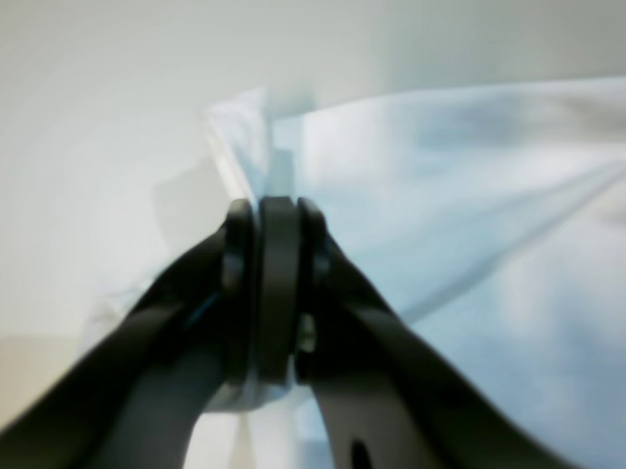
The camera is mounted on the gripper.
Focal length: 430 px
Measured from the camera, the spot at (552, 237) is 170 millimetres away.
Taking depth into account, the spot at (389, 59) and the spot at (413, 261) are 83 millimetres apart.
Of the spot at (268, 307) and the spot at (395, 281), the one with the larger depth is the spot at (395, 281).
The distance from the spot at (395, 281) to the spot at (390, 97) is 73 millimetres.
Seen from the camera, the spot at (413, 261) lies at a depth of 161 millimetres.
